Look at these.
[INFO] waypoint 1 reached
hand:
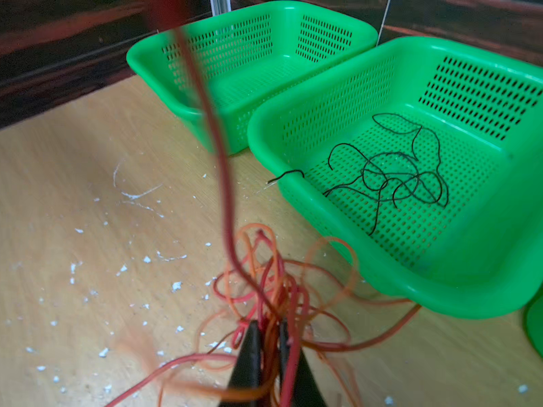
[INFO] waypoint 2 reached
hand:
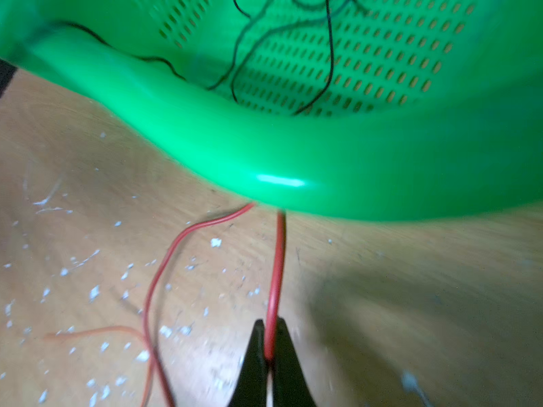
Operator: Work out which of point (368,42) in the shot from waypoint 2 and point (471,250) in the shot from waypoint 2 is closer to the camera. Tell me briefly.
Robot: Point (471,250) in the shot from waypoint 2, it seems.
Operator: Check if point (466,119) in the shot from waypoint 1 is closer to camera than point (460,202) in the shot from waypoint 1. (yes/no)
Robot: no
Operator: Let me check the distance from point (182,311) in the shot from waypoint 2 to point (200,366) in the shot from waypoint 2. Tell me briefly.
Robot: 0.032 meters
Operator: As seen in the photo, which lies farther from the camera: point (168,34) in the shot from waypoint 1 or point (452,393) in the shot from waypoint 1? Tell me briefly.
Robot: The more distant is point (168,34) in the shot from waypoint 1.
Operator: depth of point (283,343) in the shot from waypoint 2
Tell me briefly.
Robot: Around 0.079 meters.
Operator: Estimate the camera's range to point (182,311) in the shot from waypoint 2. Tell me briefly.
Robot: It's about 0.147 meters away.
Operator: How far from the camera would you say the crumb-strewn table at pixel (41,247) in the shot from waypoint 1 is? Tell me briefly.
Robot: 0.273 meters or so.
